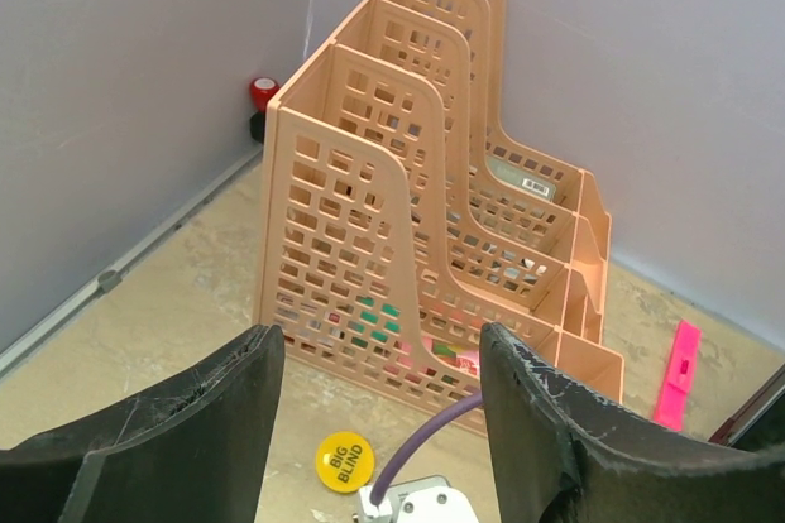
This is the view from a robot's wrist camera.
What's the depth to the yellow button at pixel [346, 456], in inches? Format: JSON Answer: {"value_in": 18.0}
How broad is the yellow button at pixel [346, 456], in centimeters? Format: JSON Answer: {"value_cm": 4.7}
